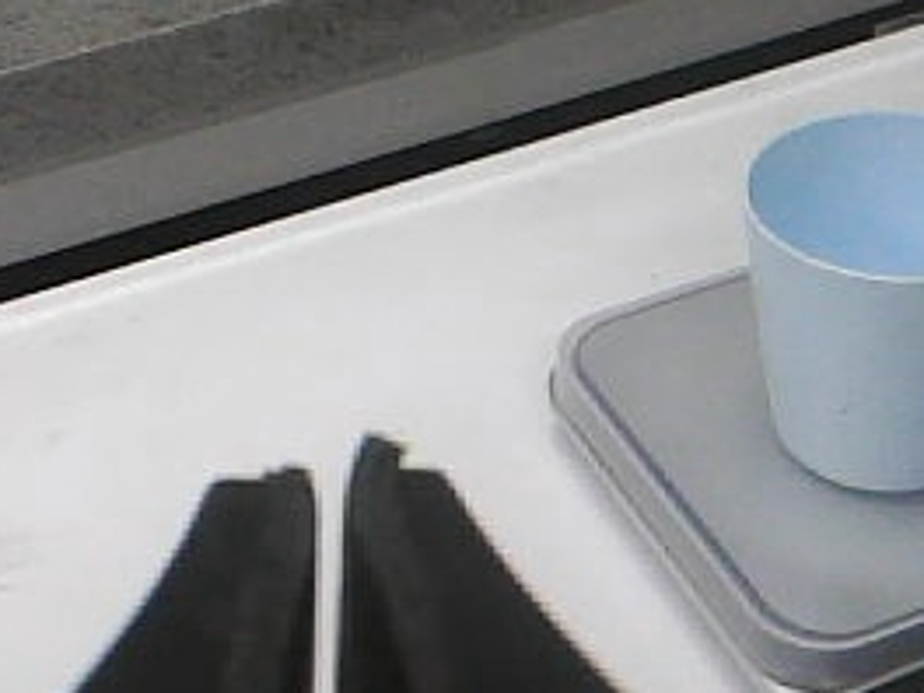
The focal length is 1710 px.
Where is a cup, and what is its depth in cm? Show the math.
Pixel: (901, 229)
Edge pixels: (899, 113), (899, 491)
Size in pixels = 491 − 113 = 378 px
Actual size ≈ 10.1 cm
Depth = focal length × actual size / size in pixels = 1710 × 10.1 / 378 = 45.7 cm
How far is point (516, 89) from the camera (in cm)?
69.1
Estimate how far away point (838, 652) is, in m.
0.427
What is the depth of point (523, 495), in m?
0.532
